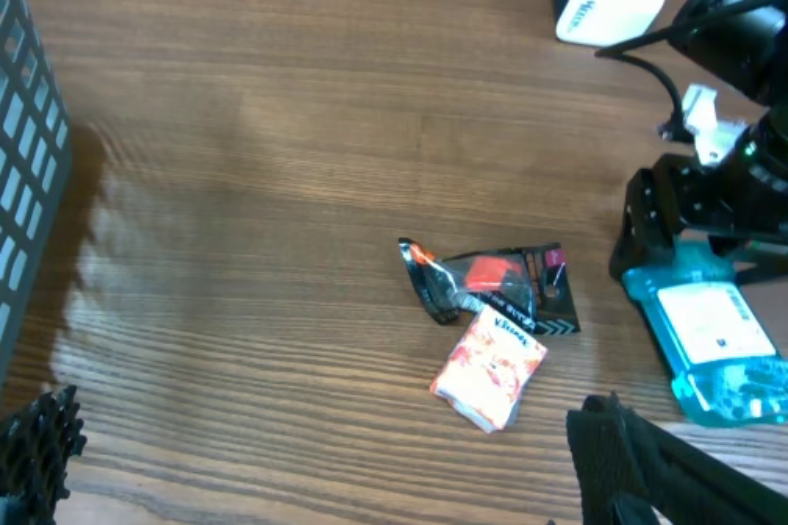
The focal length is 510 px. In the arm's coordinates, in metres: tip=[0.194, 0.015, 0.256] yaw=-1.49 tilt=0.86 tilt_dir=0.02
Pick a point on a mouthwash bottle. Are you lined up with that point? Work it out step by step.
Mouthwash bottle: pixel (740, 386)
Where the gripper would land if it went straight down: (293, 451)
Offset right in the image: about 0.290 m
Offset up in the image: about 0.041 m
Image right, in the arm's axes = (cos(yaw), sin(yaw)) = (cos(-1.49), sin(-1.49)) = (0.081, -0.997)
Image up, in the arm's axes = (-sin(yaw), cos(yaw)) = (0.997, 0.081)
Move = offset right * image right + offset up * image up = 0.290 * (0.081, -0.997) + 0.041 * (0.997, 0.081) = (0.064, -0.286) m
Target = tip + move = (0.194, 0.015) + (0.064, -0.286) = (0.258, -0.271) m
Length of the move = sqrt(0.064^2 + (-0.286)^2) = 0.293 m
Lined up (within 0.02 m)? 0.293 >= 0.02, so no
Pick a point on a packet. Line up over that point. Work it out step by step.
Packet: pixel (512, 280)
Where the gripper would land if it went straight down: (293, 451)
Offset right in the image: about 0.161 m
Offset up in the image: about 0.121 m
Image right, in the arm's axes = (cos(yaw), sin(yaw)) = (cos(-1.49), sin(-1.49)) = (0.081, -0.997)
Image up, in the arm's axes = (-sin(yaw), cos(yaw)) = (0.997, 0.081)
Move = offset right * image right + offset up * image up = 0.161 * (0.081, -0.997) + 0.121 * (0.997, 0.081) = (0.134, -0.151) m
Target = tip + move = (0.194, 0.015) + (0.134, -0.151) = (0.328, -0.136) m
Length of the move = sqrt(0.134^2 + (-0.151)^2) = 0.202 m
Lined up to begin with (within 0.02 m)? 0.202 >= 0.02, so no
